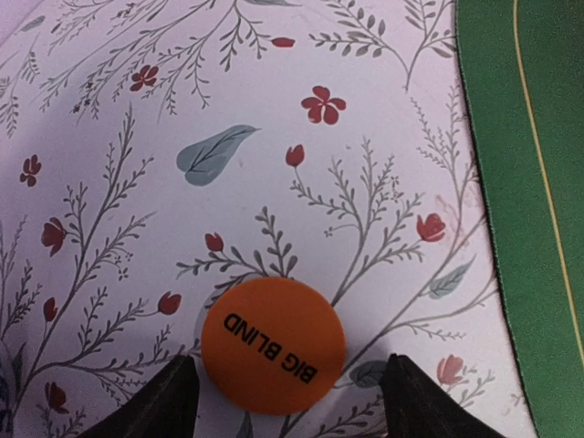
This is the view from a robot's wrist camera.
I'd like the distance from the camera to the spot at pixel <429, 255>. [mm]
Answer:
101 mm
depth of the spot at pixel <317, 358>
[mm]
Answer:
93 mm
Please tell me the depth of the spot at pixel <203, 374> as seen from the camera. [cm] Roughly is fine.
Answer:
10 cm
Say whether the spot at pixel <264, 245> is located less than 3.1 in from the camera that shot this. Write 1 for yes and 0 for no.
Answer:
0
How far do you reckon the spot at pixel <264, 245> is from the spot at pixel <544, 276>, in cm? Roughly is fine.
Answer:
11 cm
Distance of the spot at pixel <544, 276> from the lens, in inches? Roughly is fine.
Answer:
4 in
